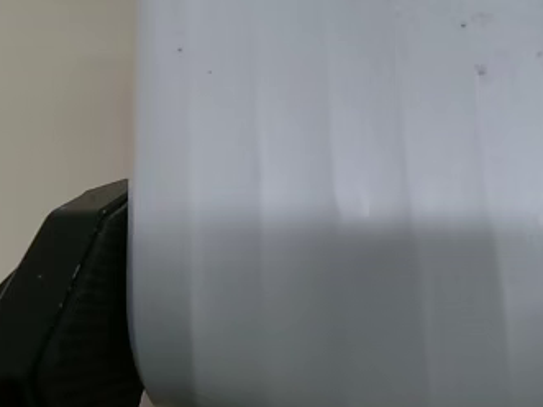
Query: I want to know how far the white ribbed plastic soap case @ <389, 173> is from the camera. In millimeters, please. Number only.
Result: 66
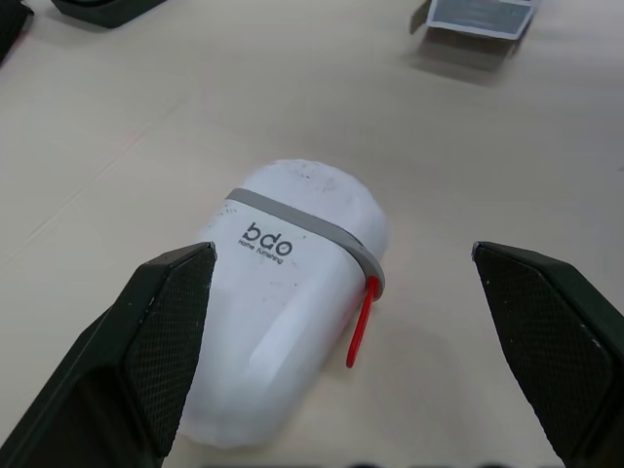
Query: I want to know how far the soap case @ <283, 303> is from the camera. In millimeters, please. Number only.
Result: 109
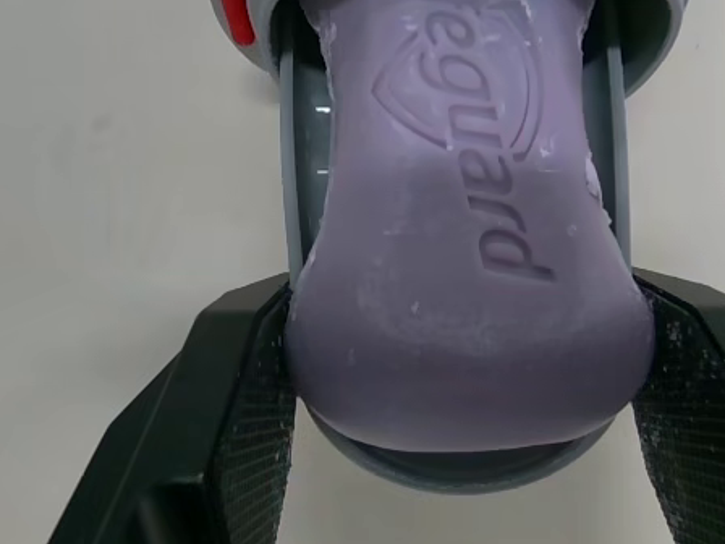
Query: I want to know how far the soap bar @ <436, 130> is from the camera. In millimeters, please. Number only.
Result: 77
